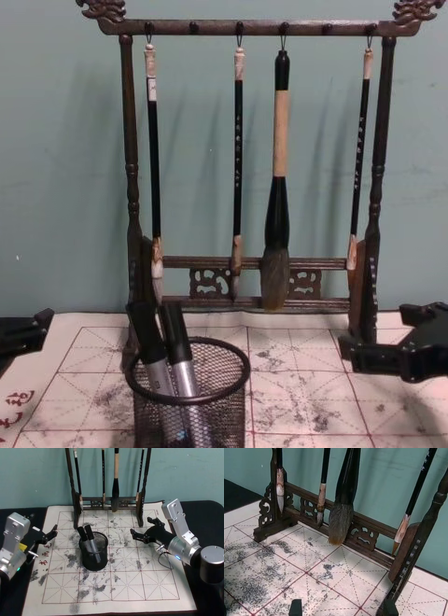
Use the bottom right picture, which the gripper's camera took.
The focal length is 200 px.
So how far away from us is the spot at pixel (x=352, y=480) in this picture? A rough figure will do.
around 23 centimetres
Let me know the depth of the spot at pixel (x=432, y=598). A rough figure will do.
around 29 centimetres
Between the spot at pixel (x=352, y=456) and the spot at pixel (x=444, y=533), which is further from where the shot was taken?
the spot at pixel (x=444, y=533)
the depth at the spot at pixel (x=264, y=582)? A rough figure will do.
around 28 centimetres
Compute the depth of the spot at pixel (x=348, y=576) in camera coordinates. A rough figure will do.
around 31 centimetres
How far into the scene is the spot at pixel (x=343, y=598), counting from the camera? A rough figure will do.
around 27 centimetres
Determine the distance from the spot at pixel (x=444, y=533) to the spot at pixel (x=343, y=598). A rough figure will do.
around 19 centimetres
